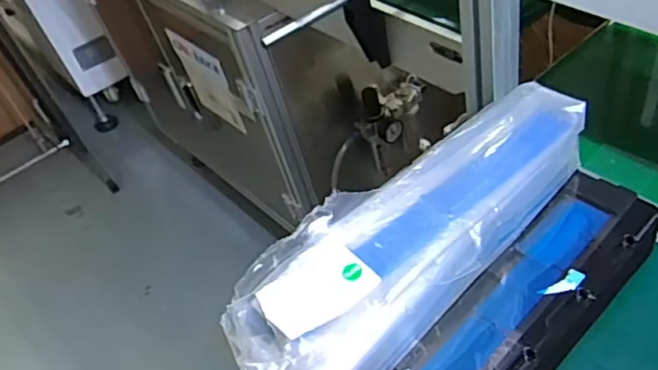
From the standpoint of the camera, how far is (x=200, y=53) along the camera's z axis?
3.812 ft

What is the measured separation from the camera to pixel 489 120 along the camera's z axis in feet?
1.64

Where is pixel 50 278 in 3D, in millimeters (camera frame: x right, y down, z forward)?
(-718, 253, 1667)

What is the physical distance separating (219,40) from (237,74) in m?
0.06

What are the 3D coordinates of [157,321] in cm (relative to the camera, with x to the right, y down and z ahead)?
(-40.5, 33.1, 147.7)

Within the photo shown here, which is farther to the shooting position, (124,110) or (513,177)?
(124,110)

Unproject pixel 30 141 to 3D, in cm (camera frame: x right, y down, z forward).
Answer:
(-88.7, -12.3, 197.2)

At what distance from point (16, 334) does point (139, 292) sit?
0.964 ft

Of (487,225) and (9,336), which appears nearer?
(487,225)

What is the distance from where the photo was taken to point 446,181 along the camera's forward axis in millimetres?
463

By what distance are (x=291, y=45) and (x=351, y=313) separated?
2.307 ft

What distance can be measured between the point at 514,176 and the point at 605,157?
22.2 cm

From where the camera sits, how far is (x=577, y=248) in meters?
0.46

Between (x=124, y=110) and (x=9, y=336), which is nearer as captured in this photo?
(x=9, y=336)

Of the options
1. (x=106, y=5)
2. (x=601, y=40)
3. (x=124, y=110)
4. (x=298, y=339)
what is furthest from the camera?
(x=124, y=110)

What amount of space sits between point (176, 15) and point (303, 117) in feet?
0.92

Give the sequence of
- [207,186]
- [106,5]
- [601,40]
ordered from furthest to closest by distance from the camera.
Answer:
[207,186] → [106,5] → [601,40]

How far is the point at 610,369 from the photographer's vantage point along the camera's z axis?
1.423 feet

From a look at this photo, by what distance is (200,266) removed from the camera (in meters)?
1.58

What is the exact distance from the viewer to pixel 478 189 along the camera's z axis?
0.44 m

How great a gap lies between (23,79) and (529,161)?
68.48 inches

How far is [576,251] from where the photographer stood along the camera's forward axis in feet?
1.51

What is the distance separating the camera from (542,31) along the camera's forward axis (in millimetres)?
768
